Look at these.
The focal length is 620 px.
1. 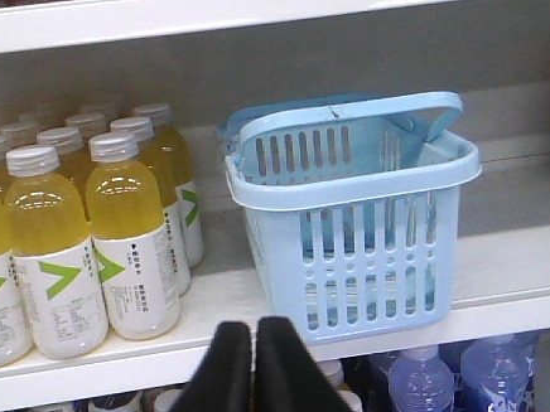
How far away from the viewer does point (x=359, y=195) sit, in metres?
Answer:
0.461
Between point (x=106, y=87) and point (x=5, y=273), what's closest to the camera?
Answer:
point (x=5, y=273)
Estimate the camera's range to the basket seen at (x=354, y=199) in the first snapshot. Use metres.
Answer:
0.461
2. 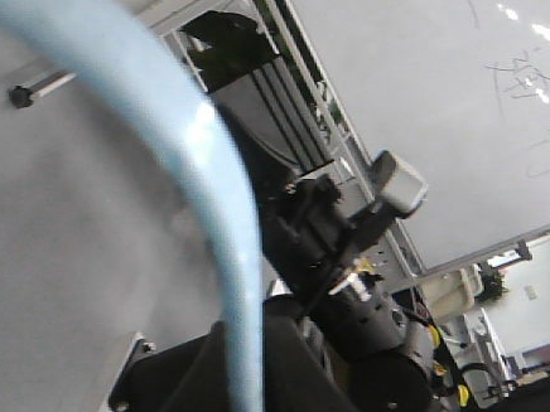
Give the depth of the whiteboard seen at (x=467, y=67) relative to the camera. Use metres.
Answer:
1.931
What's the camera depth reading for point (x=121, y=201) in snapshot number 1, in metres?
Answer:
0.524
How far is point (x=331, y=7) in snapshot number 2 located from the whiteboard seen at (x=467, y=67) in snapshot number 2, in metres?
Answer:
0.454
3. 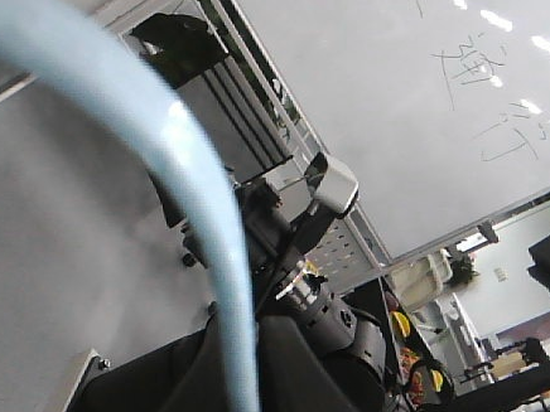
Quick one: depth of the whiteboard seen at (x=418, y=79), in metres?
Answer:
1.989
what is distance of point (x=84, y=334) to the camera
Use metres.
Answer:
1.808
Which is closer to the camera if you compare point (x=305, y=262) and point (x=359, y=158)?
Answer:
point (x=305, y=262)
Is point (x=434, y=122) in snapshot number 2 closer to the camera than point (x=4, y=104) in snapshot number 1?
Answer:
No.
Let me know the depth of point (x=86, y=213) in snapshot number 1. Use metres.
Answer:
0.540
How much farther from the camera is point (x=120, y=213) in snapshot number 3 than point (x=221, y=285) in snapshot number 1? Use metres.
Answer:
1.704
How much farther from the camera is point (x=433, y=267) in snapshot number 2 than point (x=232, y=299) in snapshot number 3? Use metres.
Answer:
2.131
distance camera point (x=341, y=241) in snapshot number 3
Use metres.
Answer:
2.216
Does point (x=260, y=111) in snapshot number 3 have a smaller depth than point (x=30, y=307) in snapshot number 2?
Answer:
No.
